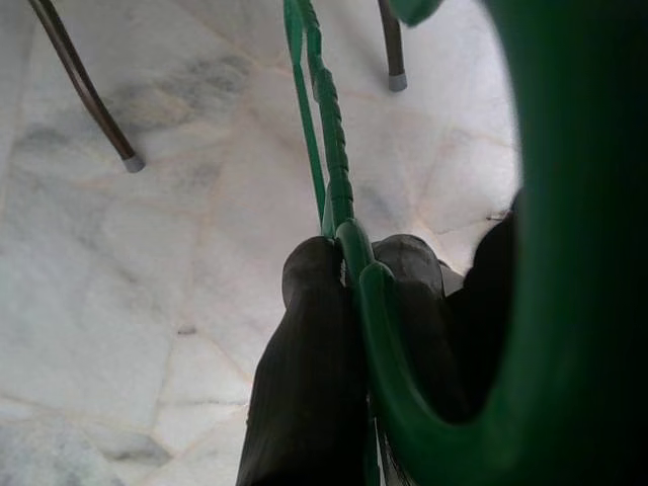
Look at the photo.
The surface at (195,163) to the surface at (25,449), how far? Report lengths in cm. 57.0 cm
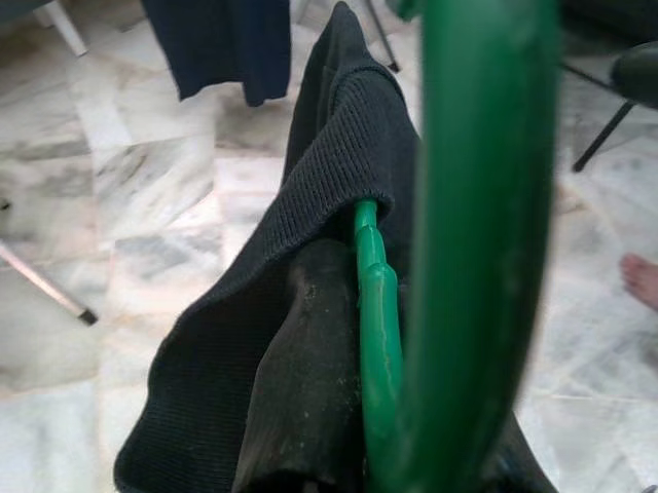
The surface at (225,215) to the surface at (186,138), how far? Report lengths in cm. 29.1 cm
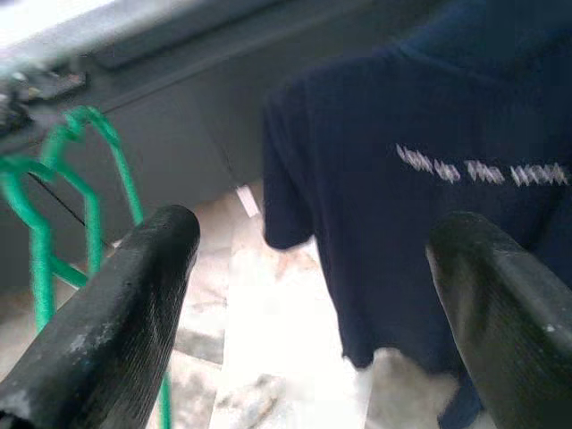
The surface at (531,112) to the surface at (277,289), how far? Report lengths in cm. 82.4 cm
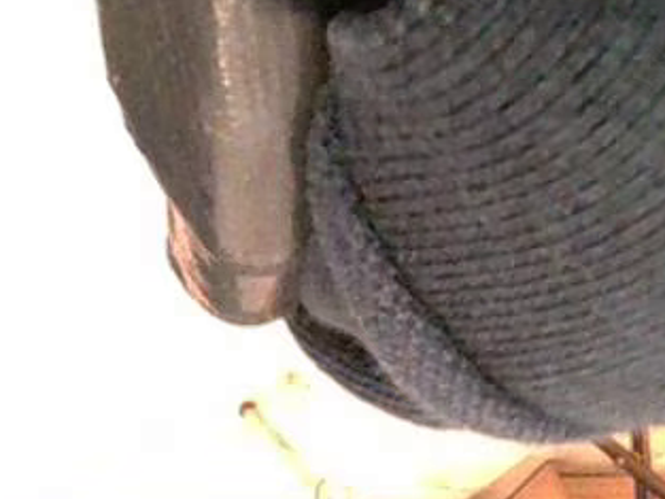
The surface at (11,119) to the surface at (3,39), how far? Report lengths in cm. 9.1 cm
